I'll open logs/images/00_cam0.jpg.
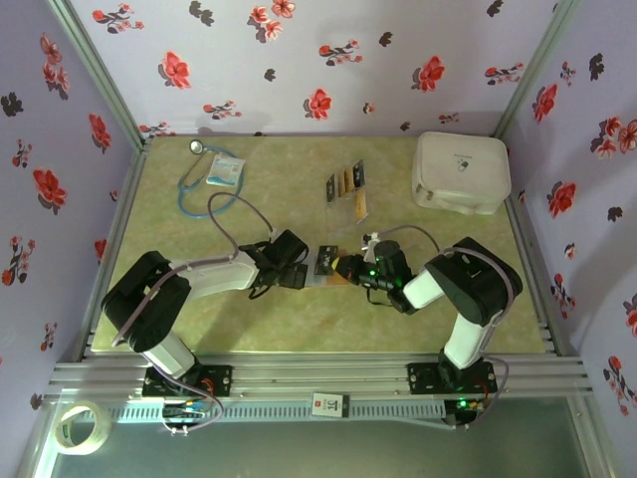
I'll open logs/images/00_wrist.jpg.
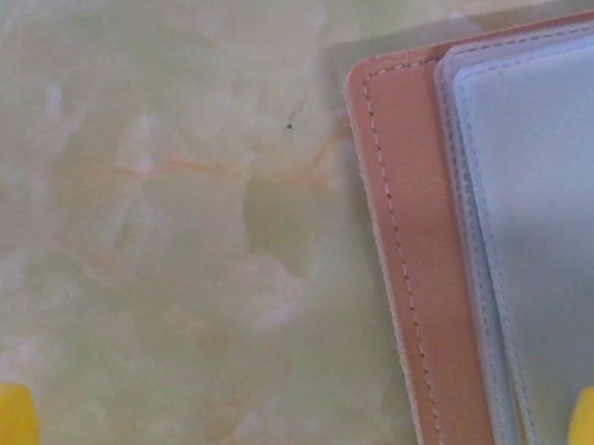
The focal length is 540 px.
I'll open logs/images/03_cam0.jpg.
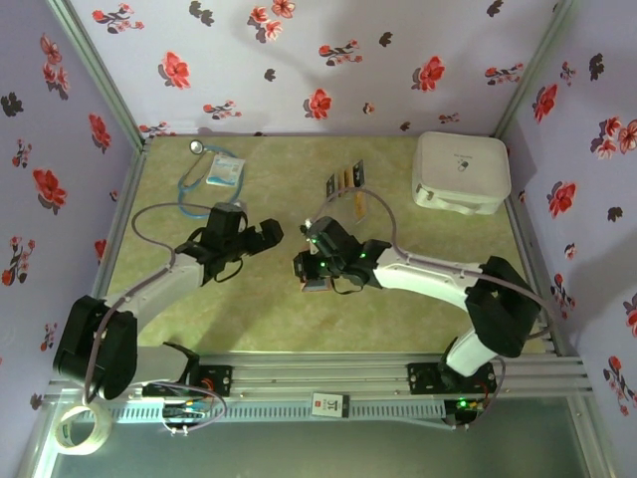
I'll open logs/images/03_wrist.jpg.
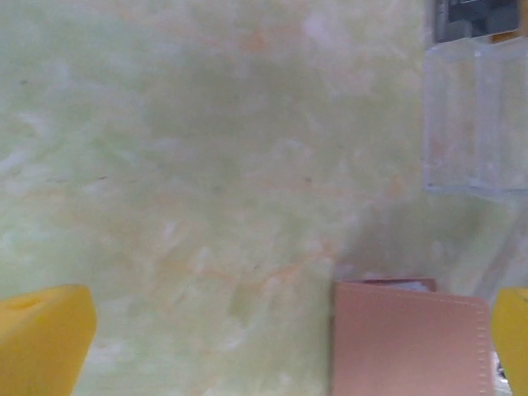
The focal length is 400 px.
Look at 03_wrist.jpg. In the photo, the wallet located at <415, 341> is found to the right of the gripper.
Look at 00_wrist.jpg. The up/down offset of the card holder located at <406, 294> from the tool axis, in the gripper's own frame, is 0.8 centimetres up.
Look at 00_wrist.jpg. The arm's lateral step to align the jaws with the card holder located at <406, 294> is 2.0 centimetres right.
